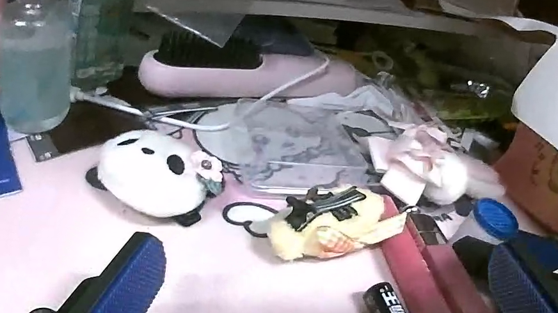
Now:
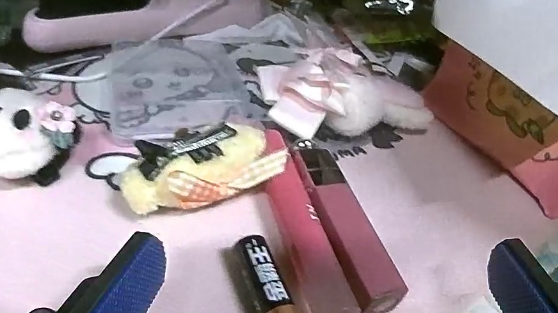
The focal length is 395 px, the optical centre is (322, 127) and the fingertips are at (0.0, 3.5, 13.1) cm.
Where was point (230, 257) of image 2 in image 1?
[364, 299]
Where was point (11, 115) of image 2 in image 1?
[165, 159]
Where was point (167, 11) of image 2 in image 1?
[277, 73]
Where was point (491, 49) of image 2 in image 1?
out of view
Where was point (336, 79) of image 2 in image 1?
[435, 155]
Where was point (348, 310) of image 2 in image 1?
out of view
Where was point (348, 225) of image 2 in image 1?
[454, 278]
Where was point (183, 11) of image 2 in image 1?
[292, 75]
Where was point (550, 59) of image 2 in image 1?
out of view
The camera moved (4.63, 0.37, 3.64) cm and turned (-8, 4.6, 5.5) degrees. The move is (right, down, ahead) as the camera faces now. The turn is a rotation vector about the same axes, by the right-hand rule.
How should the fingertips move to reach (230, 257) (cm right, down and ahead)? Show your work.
In image 1: (364, 299)
Lens distortion: too large to triangulate
Depth ≈ 14.9 cm
Right of the camera ≈ -3.7 cm
Down from the camera ≈ 5.2 cm
Offset = (right, down, depth) - fingertips = (-3.7, 5.2, 14.9) - (0.0, 3.5, 13.1) = (-3.7, 1.7, 1.8) cm
Would the fingertips close on that exact spot? no
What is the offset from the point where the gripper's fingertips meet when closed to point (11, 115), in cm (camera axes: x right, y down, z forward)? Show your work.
In image 1: (165, 159)
Lens distortion: too large to triangulate
Depth ≈ 12.8 cm
Right of the camera ≈ -13.1 cm
Down from the camera ≈ -0.5 cm
Offset = (right, down, depth) - fingertips = (-13.1, -0.5, 12.8) - (0.0, 3.5, 13.1) = (-13.1, -4.0, -0.3) cm
Would the fingertips close on that exact spot? no
